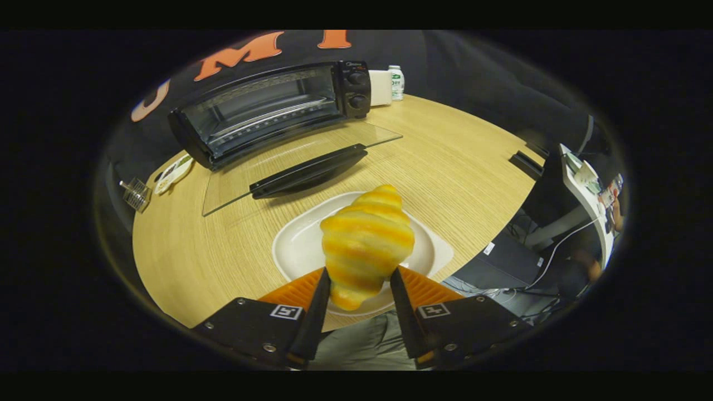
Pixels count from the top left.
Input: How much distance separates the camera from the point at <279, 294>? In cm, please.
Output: 9.0 cm
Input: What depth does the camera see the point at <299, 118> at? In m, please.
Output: 0.311 m
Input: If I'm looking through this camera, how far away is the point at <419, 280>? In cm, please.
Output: 9.9 cm
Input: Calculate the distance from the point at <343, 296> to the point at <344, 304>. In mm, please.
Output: 10 mm
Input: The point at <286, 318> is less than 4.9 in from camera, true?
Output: yes
